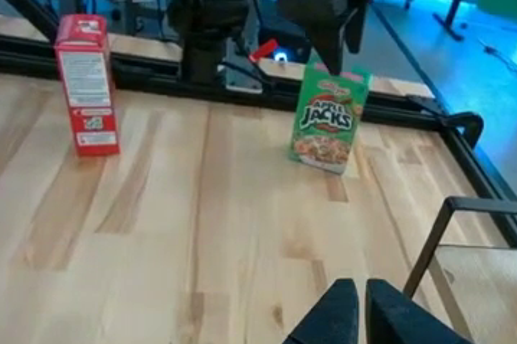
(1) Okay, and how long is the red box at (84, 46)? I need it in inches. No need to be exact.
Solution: 5 in or so.
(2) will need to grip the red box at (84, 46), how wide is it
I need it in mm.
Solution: 45 mm wide.
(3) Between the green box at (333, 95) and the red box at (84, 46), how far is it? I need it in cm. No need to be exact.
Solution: Estimated: 25 cm.
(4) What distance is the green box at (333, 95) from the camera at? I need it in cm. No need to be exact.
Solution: Its depth is about 52 cm.
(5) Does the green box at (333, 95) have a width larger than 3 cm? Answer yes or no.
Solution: Yes.
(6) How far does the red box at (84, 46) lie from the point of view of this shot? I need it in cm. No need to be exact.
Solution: 43 cm, roughly.
